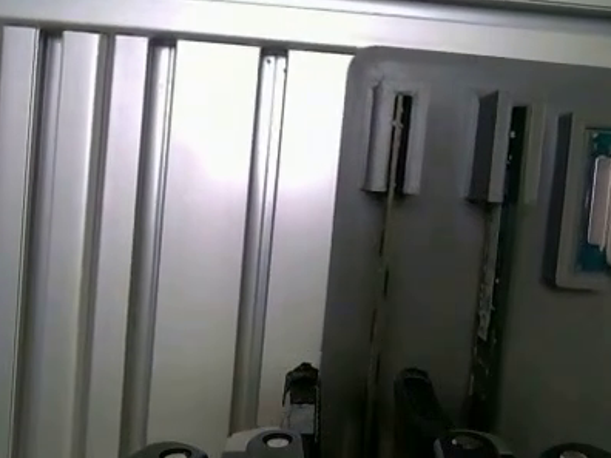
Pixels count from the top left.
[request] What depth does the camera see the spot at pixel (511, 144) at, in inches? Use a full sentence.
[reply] The spot at pixel (511, 144) appears at a camera distance of 7.4 in.
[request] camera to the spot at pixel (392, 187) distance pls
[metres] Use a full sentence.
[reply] From the viewpoint of this photo, the spot at pixel (392, 187) is 0.182 m away.
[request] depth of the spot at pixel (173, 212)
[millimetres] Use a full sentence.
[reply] The estimated depth of the spot at pixel (173, 212) from the camera is 216 mm.
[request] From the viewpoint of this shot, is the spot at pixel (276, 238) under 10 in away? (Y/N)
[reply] Y
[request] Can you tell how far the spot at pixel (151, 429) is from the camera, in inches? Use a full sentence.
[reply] The spot at pixel (151, 429) appears at a camera distance of 8.7 in.
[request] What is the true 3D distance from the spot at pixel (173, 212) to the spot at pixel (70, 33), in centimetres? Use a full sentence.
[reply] The straight-line distance between the spot at pixel (173, 212) and the spot at pixel (70, 33) is 7.3 cm.
